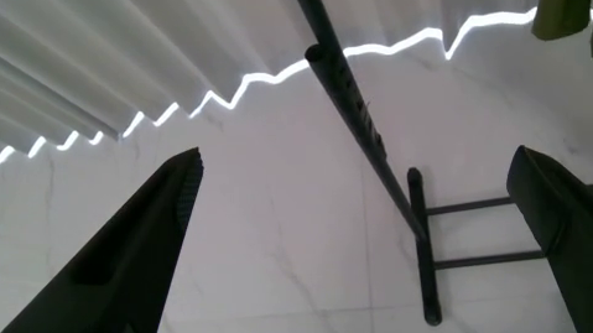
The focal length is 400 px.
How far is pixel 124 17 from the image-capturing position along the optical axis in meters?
1.212

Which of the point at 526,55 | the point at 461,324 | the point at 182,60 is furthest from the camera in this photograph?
the point at 182,60

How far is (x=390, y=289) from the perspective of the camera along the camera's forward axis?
1.023 meters

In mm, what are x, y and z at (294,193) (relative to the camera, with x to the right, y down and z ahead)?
(-4, 86, 1268)

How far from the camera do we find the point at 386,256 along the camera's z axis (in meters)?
1.064

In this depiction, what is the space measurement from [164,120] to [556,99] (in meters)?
1.373

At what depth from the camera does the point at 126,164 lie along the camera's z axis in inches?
64.49

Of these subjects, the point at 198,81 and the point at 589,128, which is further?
the point at 198,81

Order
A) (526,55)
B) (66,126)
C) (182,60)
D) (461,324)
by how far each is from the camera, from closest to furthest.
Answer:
(461,324) → (526,55) → (182,60) → (66,126)

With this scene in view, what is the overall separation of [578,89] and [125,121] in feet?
5.185

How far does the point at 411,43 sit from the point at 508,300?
832 millimetres

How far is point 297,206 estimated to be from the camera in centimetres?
124.6

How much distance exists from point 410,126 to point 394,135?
0.178 feet

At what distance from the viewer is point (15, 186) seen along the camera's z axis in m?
1.862

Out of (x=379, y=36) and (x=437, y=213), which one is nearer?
(x=437, y=213)

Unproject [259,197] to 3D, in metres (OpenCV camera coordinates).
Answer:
(-0.116, 0.101, 1.317)

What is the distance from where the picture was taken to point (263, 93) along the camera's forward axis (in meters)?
1.502

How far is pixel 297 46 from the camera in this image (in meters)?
1.316

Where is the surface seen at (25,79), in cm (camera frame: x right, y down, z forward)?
(-91.6, -29.4, 142.3)

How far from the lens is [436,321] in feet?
3.043

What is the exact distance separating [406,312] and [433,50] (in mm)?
818

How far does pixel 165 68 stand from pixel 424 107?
2.843 feet

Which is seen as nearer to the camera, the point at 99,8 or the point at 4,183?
the point at 99,8
